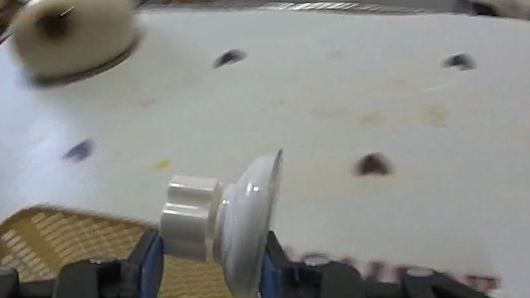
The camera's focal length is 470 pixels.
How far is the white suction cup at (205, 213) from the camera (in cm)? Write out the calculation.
Real size: about 3.1 cm
Endpoints: (164, 205), (269, 226)
Size in pixels = sqrt((269 - 164)^2 + (226 - 205)^2) = 107 px
Distance from the camera = focal length * real size / size in pixels = 470 * 3.1 / 107 = 13.6 cm
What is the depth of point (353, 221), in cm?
34.4
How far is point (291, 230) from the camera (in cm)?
35.2
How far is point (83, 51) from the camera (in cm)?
56.4
